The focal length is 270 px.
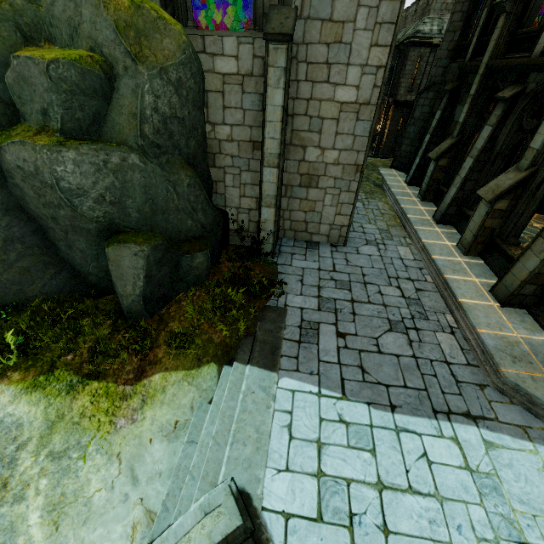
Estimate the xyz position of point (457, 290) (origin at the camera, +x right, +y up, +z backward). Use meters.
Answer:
(5.42, -0.53, -7.94)

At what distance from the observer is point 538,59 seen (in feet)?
25.9

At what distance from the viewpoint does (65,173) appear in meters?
5.30

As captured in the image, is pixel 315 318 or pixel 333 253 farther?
pixel 333 253

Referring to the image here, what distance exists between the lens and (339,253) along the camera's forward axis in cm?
980

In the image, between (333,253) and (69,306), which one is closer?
(69,306)

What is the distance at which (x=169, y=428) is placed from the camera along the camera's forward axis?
540 cm

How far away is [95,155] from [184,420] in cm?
564

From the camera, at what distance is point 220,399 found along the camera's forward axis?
5.53m

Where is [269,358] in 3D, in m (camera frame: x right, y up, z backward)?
(-0.05, -1.94, -6.10)

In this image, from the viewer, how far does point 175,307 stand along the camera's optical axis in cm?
709

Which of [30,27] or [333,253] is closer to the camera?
[30,27]

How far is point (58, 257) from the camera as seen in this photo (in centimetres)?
671

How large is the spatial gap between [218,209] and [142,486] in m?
6.69

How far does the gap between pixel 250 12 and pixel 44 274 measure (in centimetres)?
858

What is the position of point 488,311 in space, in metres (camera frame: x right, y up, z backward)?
(5.78, -1.06, -7.27)

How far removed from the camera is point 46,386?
5684 millimetres

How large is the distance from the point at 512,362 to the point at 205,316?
701 centimetres

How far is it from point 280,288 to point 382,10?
7358 millimetres

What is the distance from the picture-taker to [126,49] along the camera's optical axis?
528 centimetres

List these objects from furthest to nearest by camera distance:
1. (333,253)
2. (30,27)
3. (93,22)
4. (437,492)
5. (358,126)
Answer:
(333,253) > (358,126) > (30,27) > (93,22) > (437,492)

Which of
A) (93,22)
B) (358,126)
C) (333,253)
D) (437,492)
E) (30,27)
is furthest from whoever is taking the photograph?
(333,253)

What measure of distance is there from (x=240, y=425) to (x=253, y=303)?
3065mm
